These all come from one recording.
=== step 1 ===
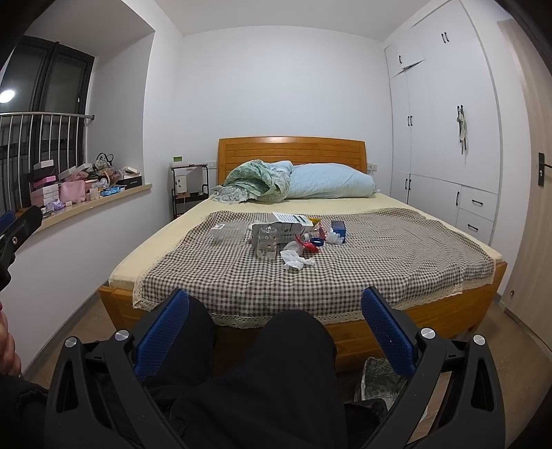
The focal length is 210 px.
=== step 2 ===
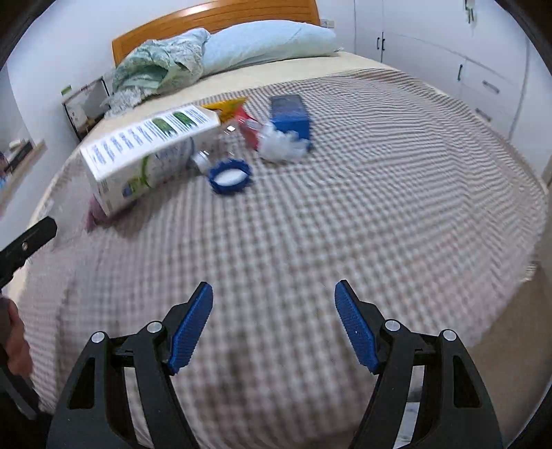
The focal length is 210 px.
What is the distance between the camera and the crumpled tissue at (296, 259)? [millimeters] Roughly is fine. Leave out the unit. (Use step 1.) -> 615
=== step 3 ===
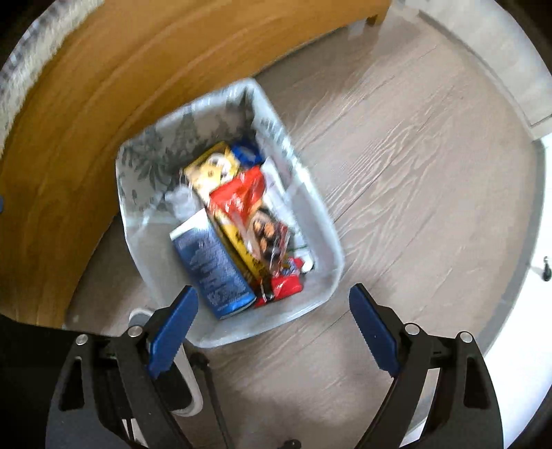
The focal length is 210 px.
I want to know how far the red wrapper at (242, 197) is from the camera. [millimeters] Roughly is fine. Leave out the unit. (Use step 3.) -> 357
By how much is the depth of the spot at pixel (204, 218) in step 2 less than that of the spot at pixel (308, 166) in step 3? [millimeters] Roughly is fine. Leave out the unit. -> 189
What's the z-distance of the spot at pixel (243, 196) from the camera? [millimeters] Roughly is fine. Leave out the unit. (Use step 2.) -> 248
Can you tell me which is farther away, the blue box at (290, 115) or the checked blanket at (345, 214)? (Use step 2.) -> blue box
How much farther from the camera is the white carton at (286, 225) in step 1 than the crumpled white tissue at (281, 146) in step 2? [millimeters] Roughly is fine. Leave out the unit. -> 415
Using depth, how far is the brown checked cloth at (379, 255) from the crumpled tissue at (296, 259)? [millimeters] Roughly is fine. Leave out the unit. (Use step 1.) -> 313
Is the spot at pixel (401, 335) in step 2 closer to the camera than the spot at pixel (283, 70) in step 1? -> Yep
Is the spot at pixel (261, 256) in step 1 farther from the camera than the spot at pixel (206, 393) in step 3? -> Yep
